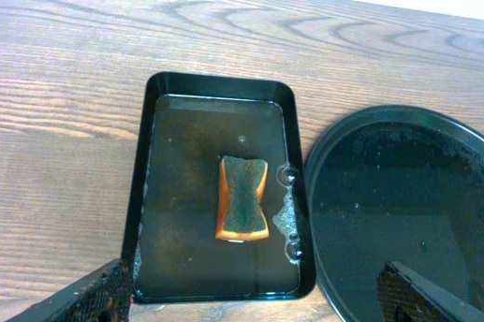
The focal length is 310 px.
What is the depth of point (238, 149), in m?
0.389
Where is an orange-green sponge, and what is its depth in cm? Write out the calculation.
Position in the image: (243, 197)
Opposite edges: (242, 241), (246, 159)
Size in the image = √((246 − 242)² + (241 − 159)²) = 82 px
Physical size ≈ 9.3 cm
Depth = focal length × physical size ÷ size in the image = 310 × 9.3 ÷ 82 = 35.2 cm
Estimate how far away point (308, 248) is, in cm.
32.9
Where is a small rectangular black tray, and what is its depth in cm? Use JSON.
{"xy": [140, 187], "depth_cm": 33.6}
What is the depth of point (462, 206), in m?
0.408
